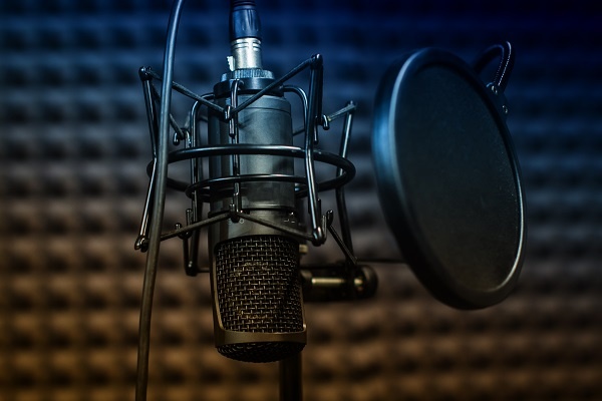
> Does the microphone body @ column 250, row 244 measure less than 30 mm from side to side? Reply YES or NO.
NO
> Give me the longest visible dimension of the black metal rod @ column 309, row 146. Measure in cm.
~11.6 cm
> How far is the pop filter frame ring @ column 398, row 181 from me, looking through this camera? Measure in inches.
~23.0 in
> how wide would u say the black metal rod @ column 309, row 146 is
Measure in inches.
~0.2 in
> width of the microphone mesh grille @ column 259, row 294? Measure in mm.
~52 mm
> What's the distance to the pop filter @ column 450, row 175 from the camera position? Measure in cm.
~64.8 cm
